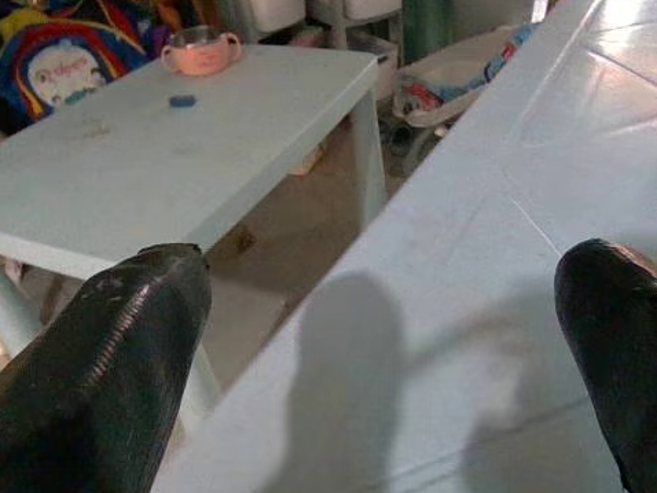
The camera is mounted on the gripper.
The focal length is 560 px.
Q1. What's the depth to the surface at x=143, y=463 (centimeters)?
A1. 7.5 centimeters

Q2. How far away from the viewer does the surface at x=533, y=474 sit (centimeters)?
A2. 12.2 centimeters

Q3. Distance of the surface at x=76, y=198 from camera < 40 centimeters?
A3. No

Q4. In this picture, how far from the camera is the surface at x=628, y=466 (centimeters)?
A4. 7.8 centimeters

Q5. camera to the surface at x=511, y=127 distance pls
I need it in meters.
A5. 0.259 meters

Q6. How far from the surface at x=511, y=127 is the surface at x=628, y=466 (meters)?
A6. 0.206 meters

